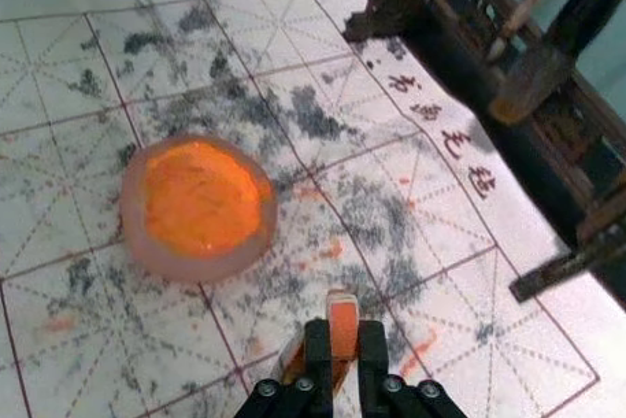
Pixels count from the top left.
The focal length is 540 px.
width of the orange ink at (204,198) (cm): 7.0
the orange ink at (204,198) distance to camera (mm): 334
